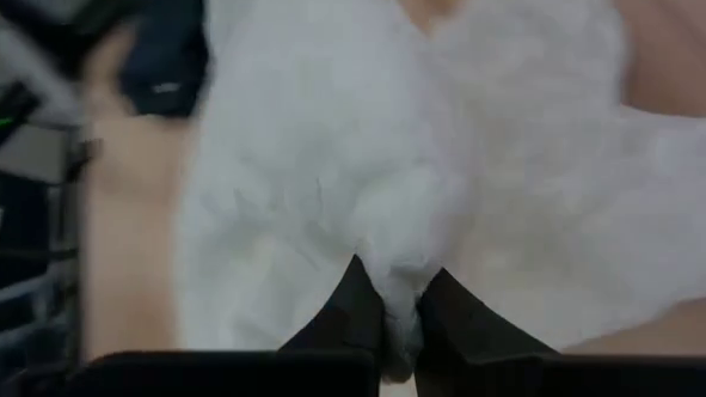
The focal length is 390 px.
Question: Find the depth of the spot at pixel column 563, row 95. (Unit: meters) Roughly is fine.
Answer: 0.18

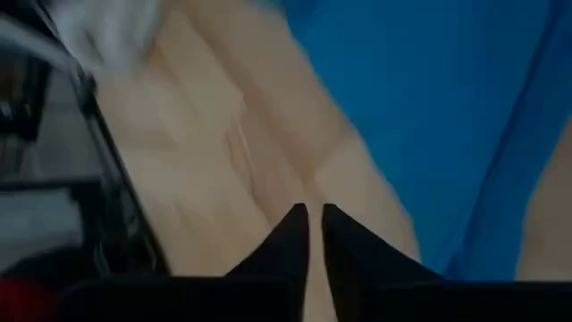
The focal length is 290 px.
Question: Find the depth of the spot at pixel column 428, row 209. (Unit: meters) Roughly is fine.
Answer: 0.14

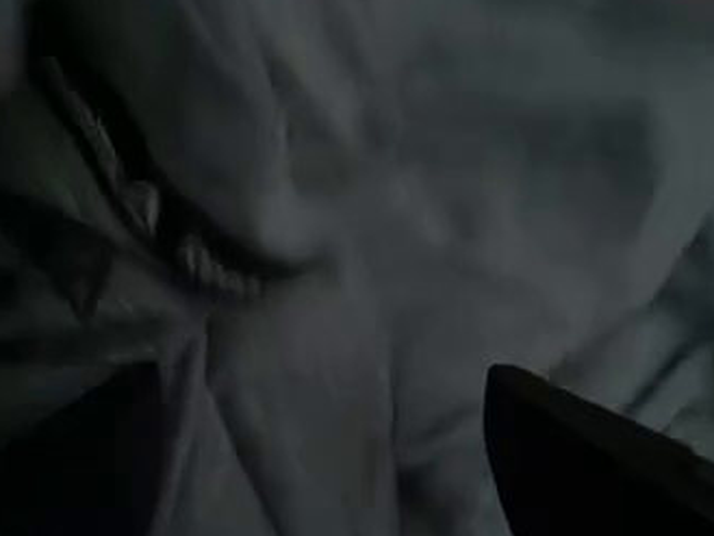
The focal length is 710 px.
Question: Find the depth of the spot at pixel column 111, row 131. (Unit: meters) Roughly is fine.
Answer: 0.11

